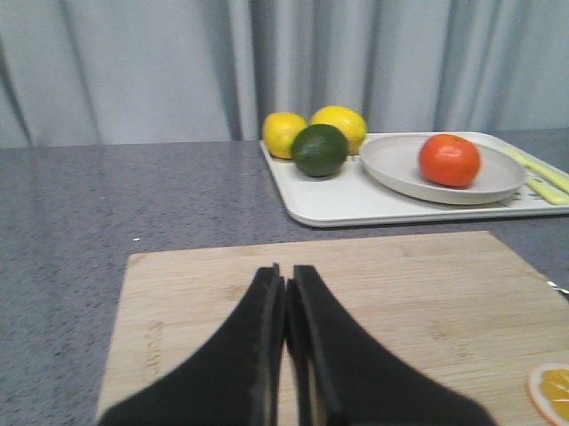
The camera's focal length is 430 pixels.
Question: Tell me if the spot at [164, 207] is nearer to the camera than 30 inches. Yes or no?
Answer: Yes.

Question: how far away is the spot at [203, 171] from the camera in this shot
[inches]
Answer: 22.4 inches.

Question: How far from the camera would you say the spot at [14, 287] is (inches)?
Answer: 13.6 inches.

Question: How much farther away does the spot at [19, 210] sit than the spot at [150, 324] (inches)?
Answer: 6.5 inches.

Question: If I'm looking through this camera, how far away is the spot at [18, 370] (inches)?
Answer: 10.7 inches.

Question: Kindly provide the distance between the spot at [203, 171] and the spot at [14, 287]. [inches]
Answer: 10.6 inches.

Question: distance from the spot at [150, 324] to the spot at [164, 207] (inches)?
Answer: 8.1 inches.

